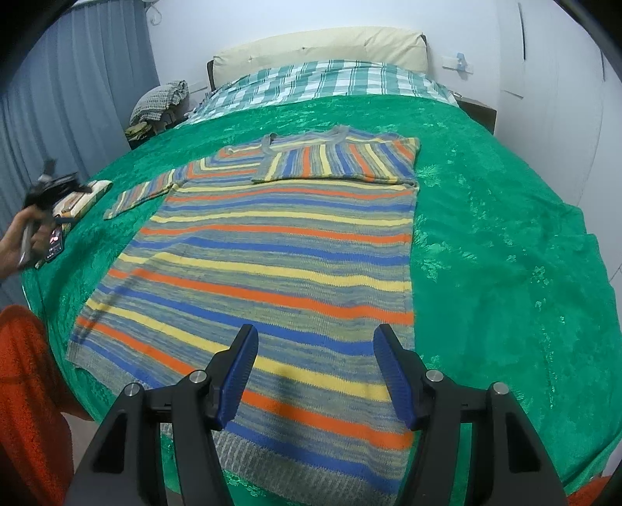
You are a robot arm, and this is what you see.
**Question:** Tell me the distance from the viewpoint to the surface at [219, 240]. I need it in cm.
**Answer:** Roughly 23.4 cm from the viewpoint.

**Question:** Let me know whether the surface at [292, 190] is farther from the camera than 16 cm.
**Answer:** yes

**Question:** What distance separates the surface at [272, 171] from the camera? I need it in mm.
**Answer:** The camera is 331 mm from the surface at [272, 171].

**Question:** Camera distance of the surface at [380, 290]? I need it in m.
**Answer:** Depth: 0.174 m.

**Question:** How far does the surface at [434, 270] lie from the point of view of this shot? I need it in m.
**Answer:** 0.180 m, roughly.

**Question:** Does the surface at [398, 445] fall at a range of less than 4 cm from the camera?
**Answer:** no

